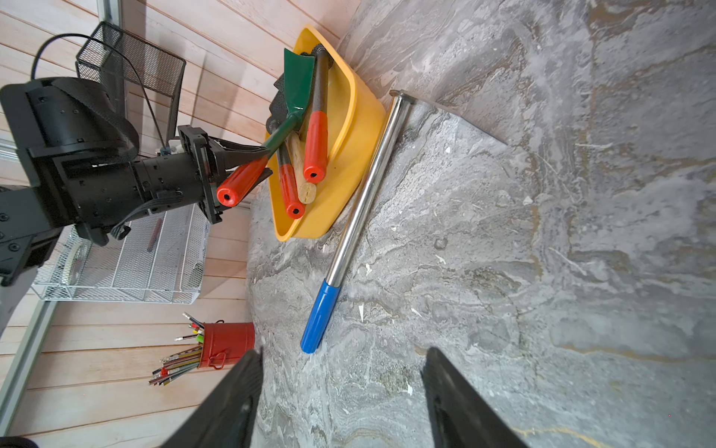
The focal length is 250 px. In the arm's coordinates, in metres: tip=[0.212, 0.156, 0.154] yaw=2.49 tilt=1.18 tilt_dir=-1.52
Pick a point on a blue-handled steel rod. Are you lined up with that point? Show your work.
Blue-handled steel rod: at (361, 202)
Where the gripper would land, going straight down: (528, 341)
Offset right in the picture ≈ -0.153 m
Offset up in the picture ≈ 0.143 m
Picture right, in the arm's axes = (cos(yaw), sin(yaw)) = (cos(2.49), sin(2.49)) = (-0.795, 0.606)
Picture up, in the arm's axes = (-sin(yaw), cos(yaw)) = (-0.606, -0.795)
Move = offset right * picture right + offset up * picture up = -0.153 * (-0.795, 0.606) + 0.143 * (-0.606, -0.795) = (0.035, -0.206) m
Target = tip + move = (0.212, 0.156) + (0.035, -0.206) = (0.247, -0.050) m
Length of the move = sqrt(0.035^2 + (-0.206)^2) = 0.209 m
Lined up (within 0.02 m)? 0.209 >= 0.02, so no
